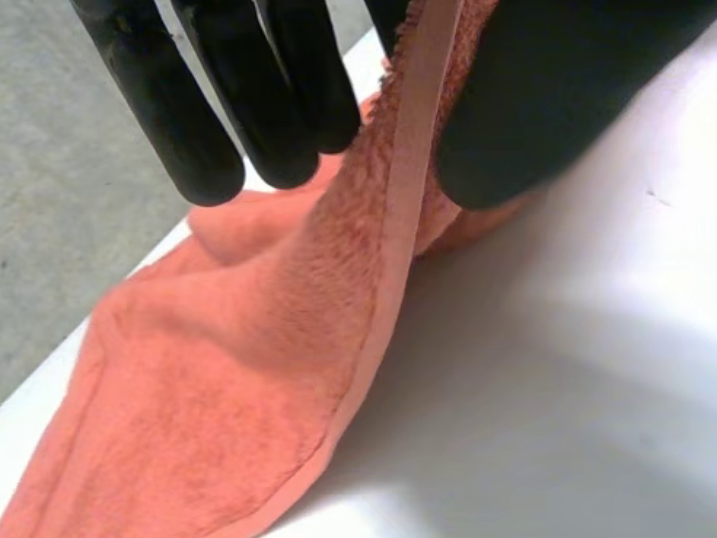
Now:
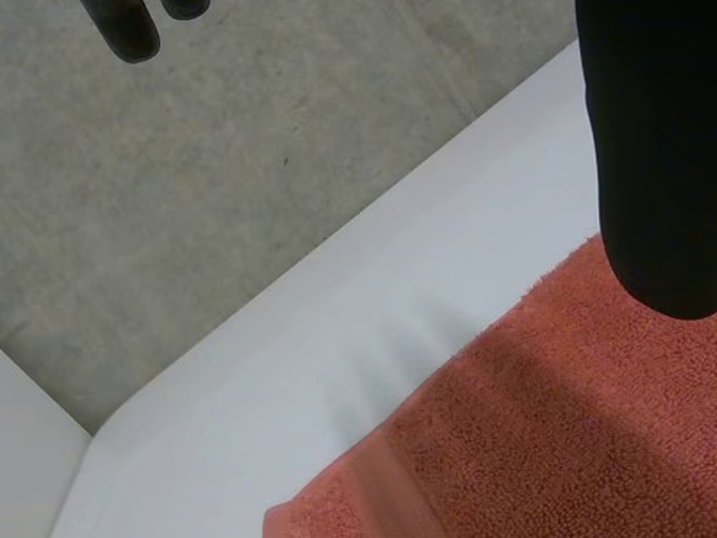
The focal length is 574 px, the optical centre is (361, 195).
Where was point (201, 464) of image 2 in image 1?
out of view
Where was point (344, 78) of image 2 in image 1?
[60, 167]
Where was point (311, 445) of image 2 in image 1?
out of view
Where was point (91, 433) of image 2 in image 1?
out of view
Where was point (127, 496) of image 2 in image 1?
out of view
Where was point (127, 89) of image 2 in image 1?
out of view
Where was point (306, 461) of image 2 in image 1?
out of view
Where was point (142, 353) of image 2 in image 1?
out of view
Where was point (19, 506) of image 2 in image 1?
out of view
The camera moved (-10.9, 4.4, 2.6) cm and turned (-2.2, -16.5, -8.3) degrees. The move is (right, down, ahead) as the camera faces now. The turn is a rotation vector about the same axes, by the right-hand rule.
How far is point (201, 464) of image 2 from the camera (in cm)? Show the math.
Match in image 1: out of view, so can't triangulate
Depth ≈ 40.2 cm
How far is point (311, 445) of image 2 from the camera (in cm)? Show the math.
Match in image 1: out of view, so can't triangulate
Depth ≈ 33.6 cm
